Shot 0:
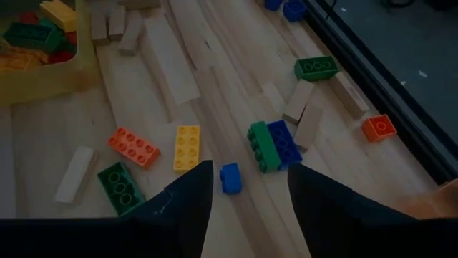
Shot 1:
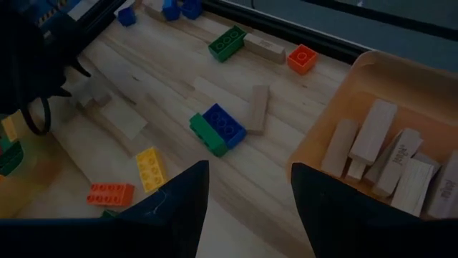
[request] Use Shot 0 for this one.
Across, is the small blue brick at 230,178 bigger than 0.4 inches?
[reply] Yes.
